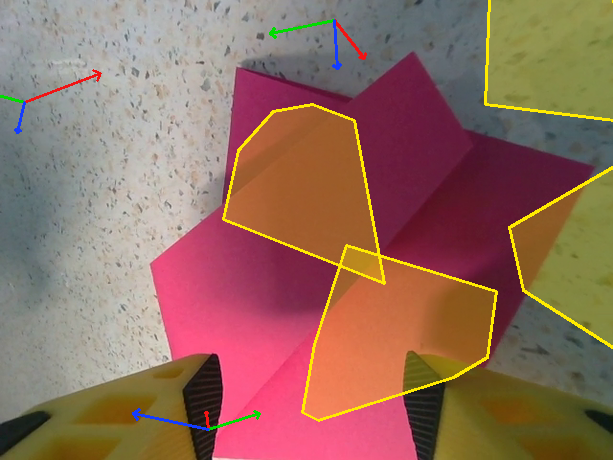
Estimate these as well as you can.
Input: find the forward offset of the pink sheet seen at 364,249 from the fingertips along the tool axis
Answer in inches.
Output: 0.4 inches
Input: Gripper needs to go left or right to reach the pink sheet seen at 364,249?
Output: Right
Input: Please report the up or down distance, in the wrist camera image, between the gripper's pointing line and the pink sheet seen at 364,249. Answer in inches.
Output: Up: 1.1 inches
